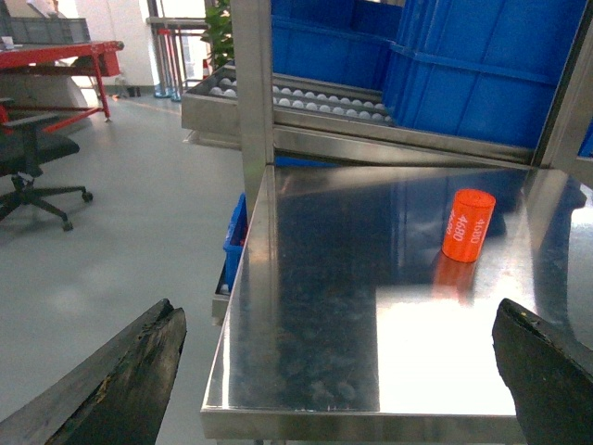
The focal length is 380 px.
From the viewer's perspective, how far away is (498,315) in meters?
0.101

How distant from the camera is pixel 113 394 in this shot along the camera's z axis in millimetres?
70

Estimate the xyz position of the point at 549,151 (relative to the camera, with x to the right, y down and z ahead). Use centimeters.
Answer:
(51.6, -16.4, 76.2)

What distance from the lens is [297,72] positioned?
1208 millimetres

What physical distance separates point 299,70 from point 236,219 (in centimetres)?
53.1

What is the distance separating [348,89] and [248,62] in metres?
0.586

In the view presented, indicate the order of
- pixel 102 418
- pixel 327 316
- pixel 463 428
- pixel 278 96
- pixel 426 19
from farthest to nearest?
pixel 278 96
pixel 426 19
pixel 327 316
pixel 463 428
pixel 102 418

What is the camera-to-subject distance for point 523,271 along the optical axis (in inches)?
18.27

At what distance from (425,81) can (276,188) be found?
41.3 centimetres

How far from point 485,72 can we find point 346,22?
60.9 centimetres

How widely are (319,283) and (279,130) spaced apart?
16.32 inches

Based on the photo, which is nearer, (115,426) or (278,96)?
(115,426)

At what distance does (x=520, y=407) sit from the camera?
0.092 metres

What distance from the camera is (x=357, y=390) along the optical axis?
0.313 meters

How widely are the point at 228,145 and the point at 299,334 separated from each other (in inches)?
21.49

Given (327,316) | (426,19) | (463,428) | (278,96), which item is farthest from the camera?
(278,96)

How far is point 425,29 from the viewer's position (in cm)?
75.4

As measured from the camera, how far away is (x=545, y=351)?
3.14 inches

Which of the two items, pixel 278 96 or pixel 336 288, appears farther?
pixel 278 96

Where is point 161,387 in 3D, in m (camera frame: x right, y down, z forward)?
(-0.034, 0.038, 0.089)

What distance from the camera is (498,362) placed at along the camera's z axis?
0.338 feet

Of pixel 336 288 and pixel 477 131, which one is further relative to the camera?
pixel 477 131

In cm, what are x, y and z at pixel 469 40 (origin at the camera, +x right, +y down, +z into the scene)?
(34.0, -38.9, 74.8)
